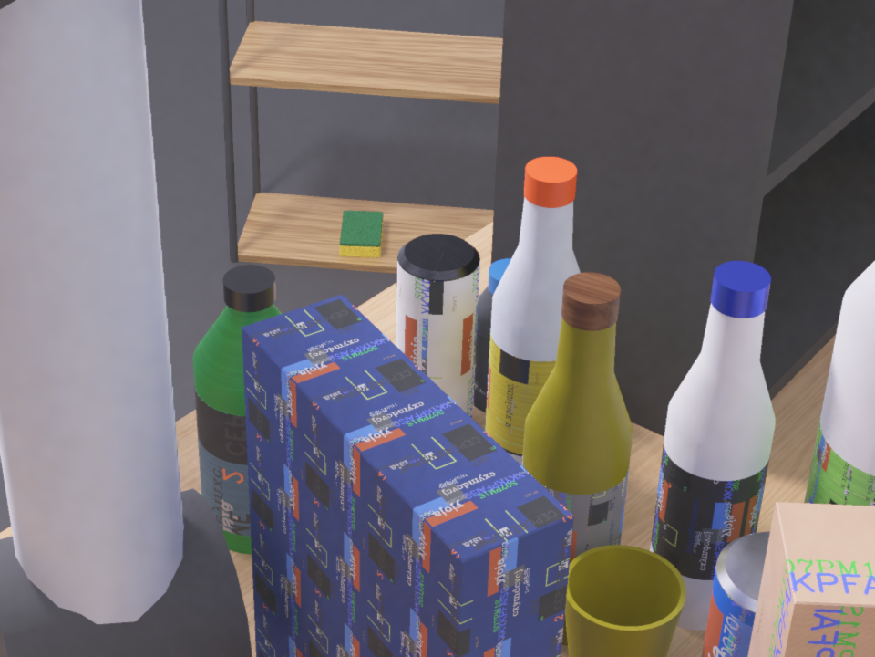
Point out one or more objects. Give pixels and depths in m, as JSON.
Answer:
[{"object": "bottle", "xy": [716, 440], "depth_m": 0.967}]

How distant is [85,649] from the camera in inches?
32.44

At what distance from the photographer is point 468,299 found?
3.708ft

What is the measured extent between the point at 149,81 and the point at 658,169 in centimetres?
198.3

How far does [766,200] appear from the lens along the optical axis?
1432 mm

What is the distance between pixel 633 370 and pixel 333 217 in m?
1.450

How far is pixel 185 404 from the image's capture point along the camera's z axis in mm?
2236

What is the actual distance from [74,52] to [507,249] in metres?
0.569

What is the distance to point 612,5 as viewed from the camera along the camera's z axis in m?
1.061

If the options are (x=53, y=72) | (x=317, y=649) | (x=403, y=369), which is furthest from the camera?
(x=317, y=649)

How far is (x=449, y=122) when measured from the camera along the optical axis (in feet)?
9.403

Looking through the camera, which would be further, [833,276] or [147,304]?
[833,276]

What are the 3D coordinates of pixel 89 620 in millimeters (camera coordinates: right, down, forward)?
(-163, 137, 826)

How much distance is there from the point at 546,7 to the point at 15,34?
1.620 ft

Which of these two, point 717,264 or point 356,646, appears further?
point 717,264

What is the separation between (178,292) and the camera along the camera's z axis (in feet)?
8.015

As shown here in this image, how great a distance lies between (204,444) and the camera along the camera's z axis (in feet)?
3.474

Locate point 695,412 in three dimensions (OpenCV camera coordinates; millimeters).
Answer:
(142, 46, 970)
